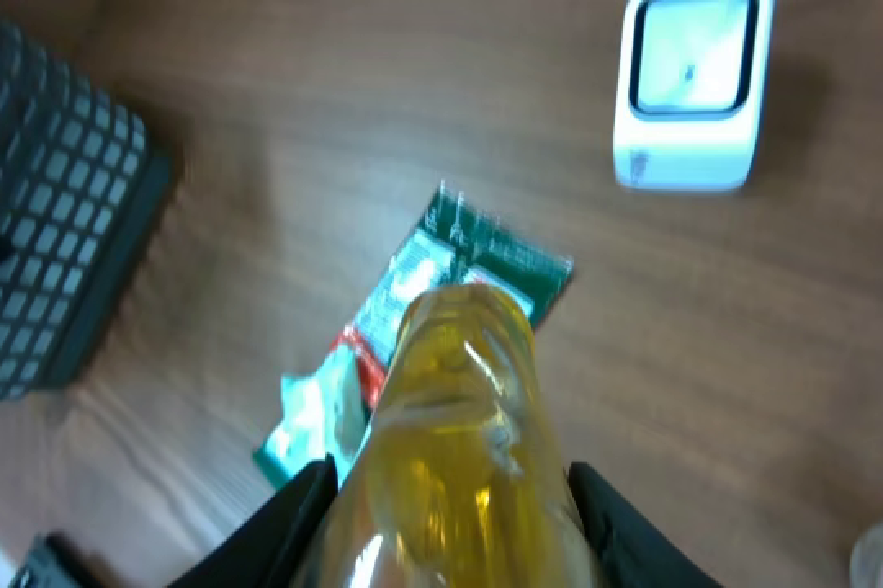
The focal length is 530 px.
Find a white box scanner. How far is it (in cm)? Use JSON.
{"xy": [694, 51], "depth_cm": 33.8}
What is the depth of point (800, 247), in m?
0.358
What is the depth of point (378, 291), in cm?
46.4
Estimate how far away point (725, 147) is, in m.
0.338
